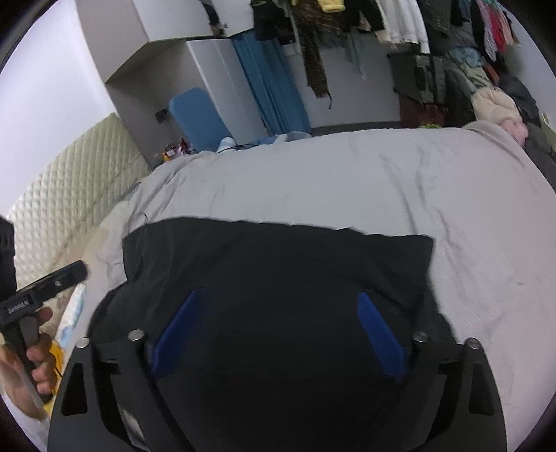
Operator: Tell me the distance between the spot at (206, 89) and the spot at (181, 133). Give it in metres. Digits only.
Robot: 0.44
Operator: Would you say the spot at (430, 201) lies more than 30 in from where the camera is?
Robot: No.
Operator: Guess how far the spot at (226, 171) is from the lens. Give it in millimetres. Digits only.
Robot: 785
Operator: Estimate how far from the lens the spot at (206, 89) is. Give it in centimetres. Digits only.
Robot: 114
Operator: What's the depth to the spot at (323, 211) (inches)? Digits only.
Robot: 18
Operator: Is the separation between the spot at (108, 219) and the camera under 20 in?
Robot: No.
